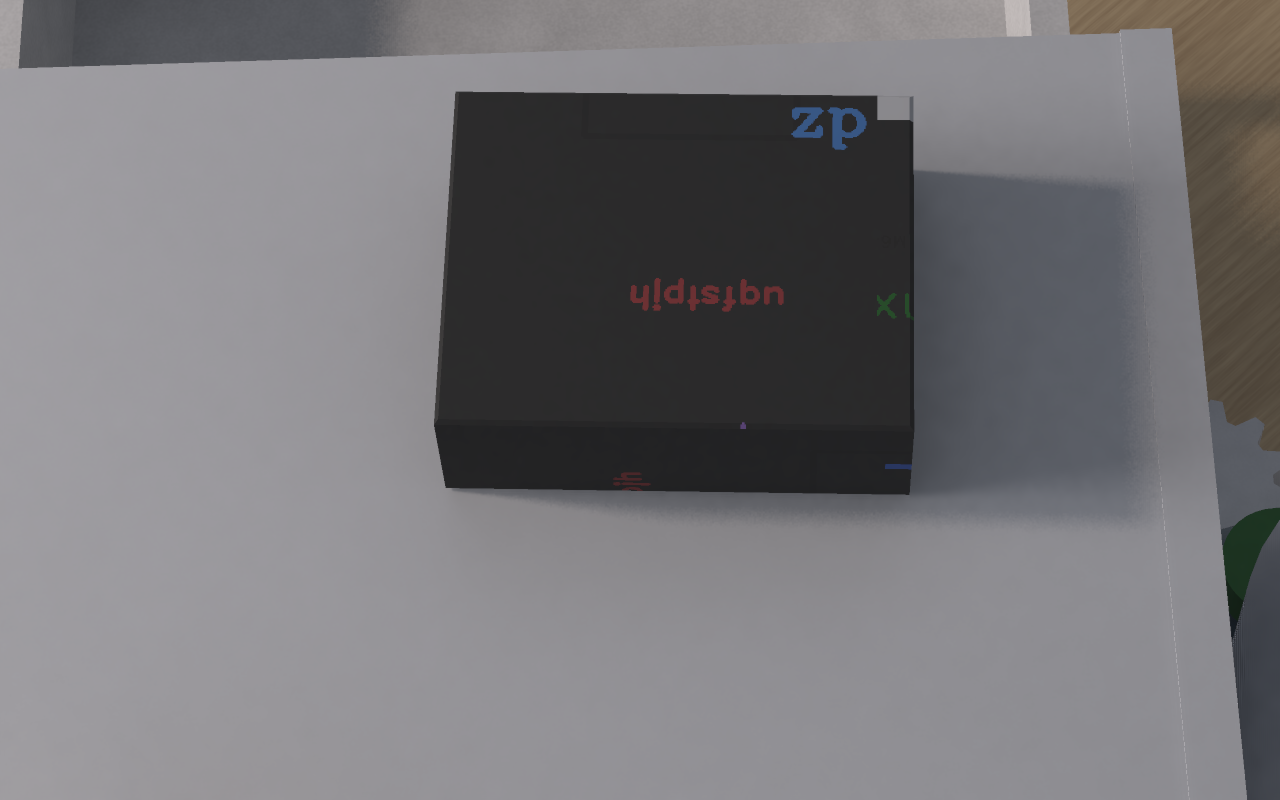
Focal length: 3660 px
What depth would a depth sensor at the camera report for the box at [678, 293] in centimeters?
Around 68.0 cm
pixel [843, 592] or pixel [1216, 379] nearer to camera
Pixel [843, 592]
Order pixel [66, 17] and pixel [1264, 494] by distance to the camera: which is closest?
Pixel [66, 17]
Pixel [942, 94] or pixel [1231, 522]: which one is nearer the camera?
Pixel [942, 94]
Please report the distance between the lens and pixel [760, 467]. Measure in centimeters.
Around 68.2 cm
